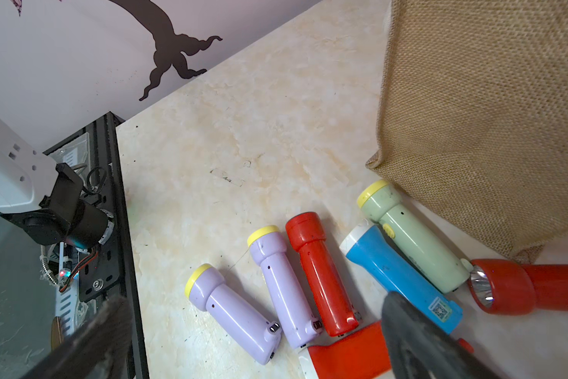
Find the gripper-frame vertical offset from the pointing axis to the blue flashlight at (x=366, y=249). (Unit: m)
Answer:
down by 0.113 m
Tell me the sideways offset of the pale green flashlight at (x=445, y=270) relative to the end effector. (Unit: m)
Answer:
right by 0.186 m
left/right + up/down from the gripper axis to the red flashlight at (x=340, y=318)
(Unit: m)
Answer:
right by 0.084 m, down by 0.158 m
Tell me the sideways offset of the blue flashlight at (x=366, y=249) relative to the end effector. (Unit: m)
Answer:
right by 0.117 m
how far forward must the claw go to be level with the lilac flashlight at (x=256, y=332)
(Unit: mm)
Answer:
roughly 108 mm
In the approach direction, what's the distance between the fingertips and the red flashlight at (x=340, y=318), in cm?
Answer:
roughly 10.5 cm
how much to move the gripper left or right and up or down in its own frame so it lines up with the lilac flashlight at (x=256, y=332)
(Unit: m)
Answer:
left by 0.001 m, down by 0.184 m
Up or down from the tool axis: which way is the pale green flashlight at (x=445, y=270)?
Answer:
down
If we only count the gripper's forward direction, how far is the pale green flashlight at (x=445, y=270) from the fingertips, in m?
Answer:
roughly 0.123 m
